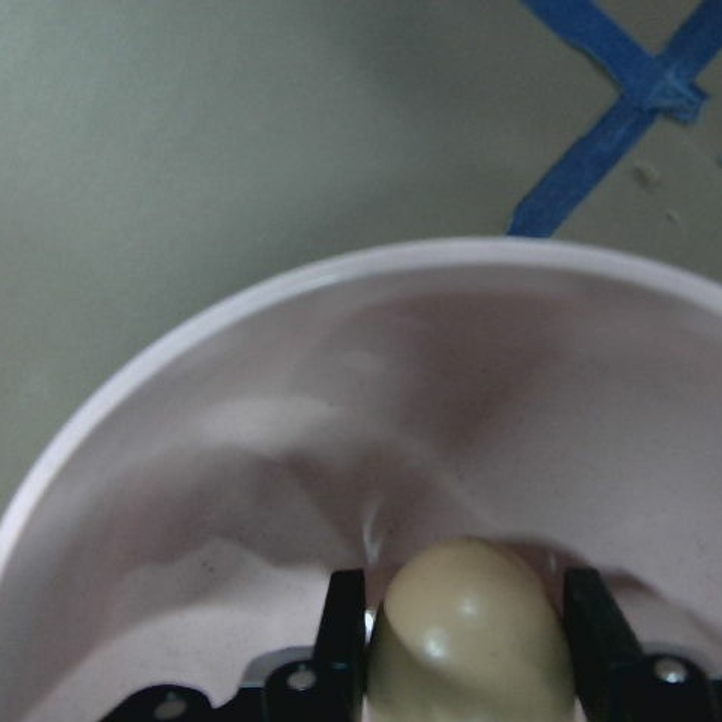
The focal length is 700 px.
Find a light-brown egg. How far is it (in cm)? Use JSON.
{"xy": [471, 656], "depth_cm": 12.4}
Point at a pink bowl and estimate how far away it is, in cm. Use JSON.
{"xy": [224, 453], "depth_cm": 14.7}
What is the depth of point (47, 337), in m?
0.165
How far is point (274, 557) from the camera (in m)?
0.154
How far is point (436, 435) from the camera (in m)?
0.155
